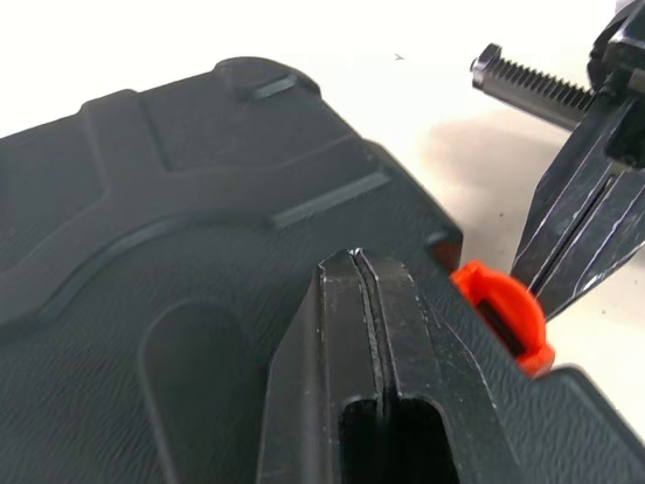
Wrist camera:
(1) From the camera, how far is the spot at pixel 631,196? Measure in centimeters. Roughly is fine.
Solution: 12 centimetres
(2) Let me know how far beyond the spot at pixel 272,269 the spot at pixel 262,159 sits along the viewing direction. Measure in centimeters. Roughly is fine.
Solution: 2 centimetres
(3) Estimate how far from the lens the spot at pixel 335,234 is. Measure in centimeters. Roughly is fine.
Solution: 11 centimetres
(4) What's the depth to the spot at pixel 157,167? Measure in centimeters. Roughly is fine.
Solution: 13 centimetres
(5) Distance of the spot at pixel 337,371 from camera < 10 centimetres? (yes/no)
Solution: yes
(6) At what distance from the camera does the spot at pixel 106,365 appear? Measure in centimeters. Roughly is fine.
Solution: 9 centimetres
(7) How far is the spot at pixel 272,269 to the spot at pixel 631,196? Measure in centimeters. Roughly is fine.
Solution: 9 centimetres
